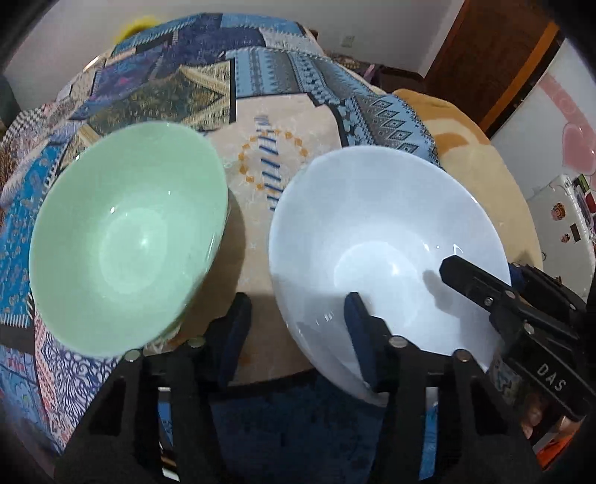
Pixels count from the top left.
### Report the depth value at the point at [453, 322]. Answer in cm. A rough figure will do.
12cm

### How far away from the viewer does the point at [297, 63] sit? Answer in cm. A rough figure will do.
27cm

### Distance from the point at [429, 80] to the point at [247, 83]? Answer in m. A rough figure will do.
2.03m

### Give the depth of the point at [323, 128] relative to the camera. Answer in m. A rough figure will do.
0.17m

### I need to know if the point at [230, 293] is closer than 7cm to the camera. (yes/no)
No

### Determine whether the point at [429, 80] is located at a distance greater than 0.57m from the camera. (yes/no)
Yes

